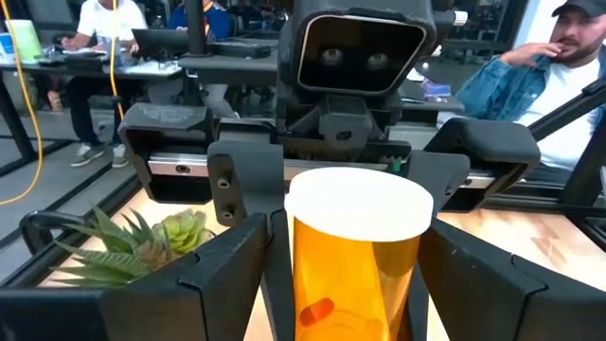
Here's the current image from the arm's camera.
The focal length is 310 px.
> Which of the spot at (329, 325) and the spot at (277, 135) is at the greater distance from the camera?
spot at (277, 135)
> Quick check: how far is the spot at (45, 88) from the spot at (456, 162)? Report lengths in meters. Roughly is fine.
3.73
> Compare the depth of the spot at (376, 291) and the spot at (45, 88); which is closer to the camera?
spot at (376, 291)
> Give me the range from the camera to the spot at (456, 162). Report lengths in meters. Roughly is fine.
0.14
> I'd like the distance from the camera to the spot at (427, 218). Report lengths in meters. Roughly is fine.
0.09
